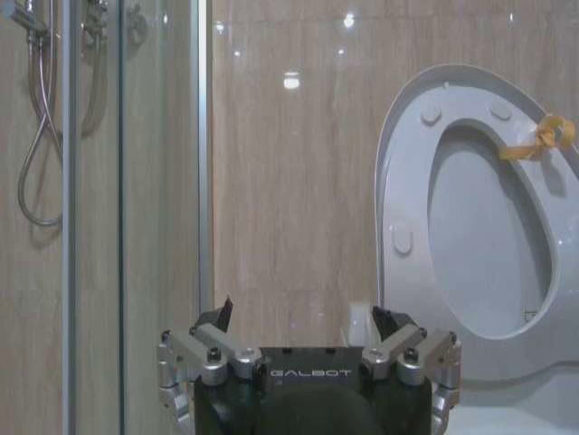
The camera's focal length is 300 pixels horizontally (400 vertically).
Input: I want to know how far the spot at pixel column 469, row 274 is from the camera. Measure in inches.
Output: From the lens, the spot at pixel column 469, row 274 is about 21.5 inches away.
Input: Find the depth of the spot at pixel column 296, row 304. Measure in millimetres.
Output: Measured from the camera, the spot at pixel column 296, row 304 is 815 millimetres away.
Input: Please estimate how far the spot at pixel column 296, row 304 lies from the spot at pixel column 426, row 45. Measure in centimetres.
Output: As the crow flies, the spot at pixel column 296, row 304 to the spot at pixel column 426, row 45 is 67.7 centimetres.
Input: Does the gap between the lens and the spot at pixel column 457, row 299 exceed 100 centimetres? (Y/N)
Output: N
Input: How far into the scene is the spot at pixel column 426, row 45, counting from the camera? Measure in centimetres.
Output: The z-distance from the camera to the spot at pixel column 426, row 45 is 85.1 centimetres.
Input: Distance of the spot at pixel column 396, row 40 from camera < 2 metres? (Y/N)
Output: Y
